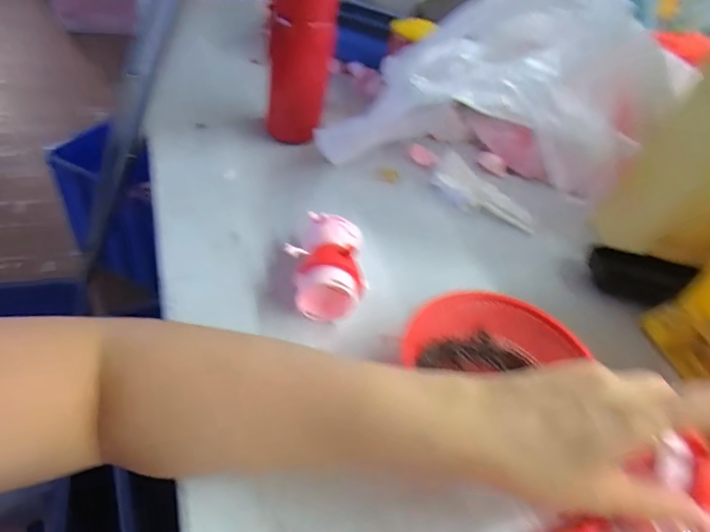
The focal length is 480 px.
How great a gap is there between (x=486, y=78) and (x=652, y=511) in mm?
357

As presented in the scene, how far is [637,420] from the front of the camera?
9.96 inches

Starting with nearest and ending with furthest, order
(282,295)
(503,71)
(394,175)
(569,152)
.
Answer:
(282,295), (503,71), (569,152), (394,175)

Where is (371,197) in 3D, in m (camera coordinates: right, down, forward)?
(0.018, -0.077, 0.540)

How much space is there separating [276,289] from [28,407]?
201 mm

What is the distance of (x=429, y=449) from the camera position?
25.4 centimetres

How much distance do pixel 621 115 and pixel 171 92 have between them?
0.582m

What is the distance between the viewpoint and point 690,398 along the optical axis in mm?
257

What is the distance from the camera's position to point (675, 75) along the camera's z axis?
1.518 ft

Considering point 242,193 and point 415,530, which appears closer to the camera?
point 415,530

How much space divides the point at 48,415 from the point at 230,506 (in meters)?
0.112

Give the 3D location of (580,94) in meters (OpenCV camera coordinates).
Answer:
(0.203, -0.156, 0.451)

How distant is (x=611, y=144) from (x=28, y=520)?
109.9 centimetres

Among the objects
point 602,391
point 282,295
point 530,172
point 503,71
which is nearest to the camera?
point 602,391

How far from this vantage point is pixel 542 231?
0.529m

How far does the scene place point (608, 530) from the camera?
0.299m

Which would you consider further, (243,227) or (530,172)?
(530,172)

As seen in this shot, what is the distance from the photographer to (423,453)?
0.255 metres

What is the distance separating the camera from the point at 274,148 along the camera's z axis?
57.2cm

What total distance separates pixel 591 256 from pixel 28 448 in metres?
0.487

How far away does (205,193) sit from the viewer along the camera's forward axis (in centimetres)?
48.4

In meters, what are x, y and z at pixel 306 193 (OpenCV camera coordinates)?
(-0.054, -0.080, 0.530)

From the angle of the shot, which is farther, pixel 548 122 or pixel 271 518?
pixel 548 122
